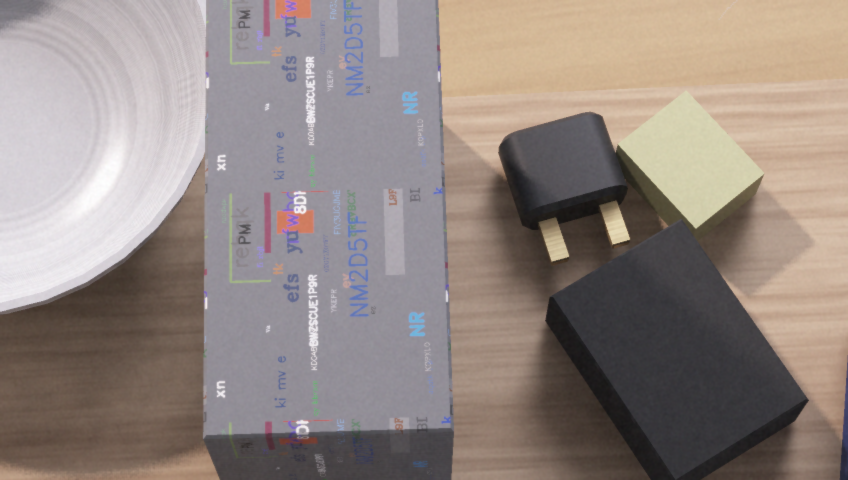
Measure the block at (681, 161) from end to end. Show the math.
Actual size ≈ 4.3 cm
Endpoints: (645, 122), (730, 214)
Size in the image = √((730 - 645)² + (214 - 122)²) = 125 px
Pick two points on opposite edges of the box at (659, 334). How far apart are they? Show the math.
Actual size ≈ 7.7 cm
Endpoints: (610, 261), (739, 455)
Size in the image = √((739 - 610)² + (455 - 261)²) = 233 px
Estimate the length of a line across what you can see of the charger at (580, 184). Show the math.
Actual size ≈ 3.8 cm
Endpoints: (516, 206), (621, 171)
Size in the image = √((621 - 516)² + (206 - 171)²) = 111 px
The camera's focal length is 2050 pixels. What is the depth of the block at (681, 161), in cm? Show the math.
Distance = focal length · actual size / size in the image = 2050 · 4.3 / 125 = 70.5 cm
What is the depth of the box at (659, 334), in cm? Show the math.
Distance = focal length · actual size / size in the image = 2050 · 7.7 / 233 = 67.7 cm
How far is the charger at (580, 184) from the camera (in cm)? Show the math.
Distance = focal length · actual size / size in the image = 2050 · 3.8 / 111 = 70.2 cm
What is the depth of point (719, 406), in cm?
66.8
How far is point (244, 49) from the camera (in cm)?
51.7
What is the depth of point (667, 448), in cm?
66.4
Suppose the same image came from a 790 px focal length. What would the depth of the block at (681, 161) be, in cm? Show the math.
Distance = focal length · actual size / size in the image = 790 · 4.3 / 125 = 27.2 cm
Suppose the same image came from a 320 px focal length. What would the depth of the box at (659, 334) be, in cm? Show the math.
Distance = focal length · actual size / size in the image = 320 · 7.7 / 233 = 10.6 cm
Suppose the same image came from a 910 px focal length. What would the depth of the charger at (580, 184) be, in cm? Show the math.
Distance = focal length · actual size / size in the image = 910 · 3.8 / 111 = 31.2 cm
